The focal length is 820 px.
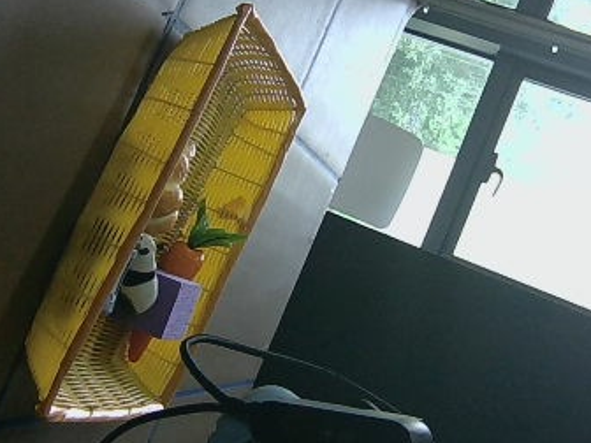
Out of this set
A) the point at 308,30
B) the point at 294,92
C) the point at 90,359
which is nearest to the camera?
the point at 90,359

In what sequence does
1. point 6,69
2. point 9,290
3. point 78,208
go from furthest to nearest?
point 78,208 > point 9,290 > point 6,69

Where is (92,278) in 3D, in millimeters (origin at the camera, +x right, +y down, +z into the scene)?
(-170, 48, 695)

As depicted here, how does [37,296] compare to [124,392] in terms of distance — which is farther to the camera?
[124,392]

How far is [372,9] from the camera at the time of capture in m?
1.31

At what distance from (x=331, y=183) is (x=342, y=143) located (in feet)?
0.26

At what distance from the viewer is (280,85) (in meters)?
0.90

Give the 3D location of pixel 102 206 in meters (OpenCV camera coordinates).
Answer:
(-0.168, -0.013, 0.720)

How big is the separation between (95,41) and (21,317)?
24.3 centimetres

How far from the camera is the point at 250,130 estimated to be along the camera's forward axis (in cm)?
96.3

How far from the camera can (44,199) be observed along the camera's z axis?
2.201ft

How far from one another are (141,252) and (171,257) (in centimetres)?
13.2

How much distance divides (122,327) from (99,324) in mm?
63

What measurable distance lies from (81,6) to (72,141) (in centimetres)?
11.5

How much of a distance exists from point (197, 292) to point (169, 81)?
0.825 ft

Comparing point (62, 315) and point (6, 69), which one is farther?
point (62, 315)

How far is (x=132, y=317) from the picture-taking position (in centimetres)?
81.8

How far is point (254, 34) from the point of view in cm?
77.1

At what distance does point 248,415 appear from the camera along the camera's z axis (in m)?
0.47

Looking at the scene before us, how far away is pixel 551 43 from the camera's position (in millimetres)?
1451

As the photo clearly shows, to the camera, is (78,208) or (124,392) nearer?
(78,208)

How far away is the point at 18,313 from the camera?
699 mm

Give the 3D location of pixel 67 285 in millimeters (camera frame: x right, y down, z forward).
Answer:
(-194, 54, 707)
